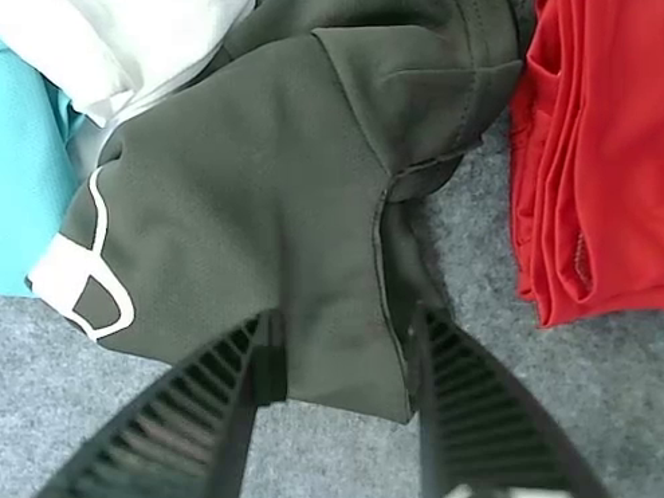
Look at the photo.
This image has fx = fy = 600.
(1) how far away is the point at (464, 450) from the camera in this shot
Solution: 3.5 inches
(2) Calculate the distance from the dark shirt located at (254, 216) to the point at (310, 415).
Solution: 4.5 inches
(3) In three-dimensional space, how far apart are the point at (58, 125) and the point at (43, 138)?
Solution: 0.3 inches
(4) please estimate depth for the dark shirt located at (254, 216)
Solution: 7.3 inches
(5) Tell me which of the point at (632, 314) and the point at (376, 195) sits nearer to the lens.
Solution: The point at (376, 195)
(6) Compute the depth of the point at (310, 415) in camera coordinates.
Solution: 10.4 inches
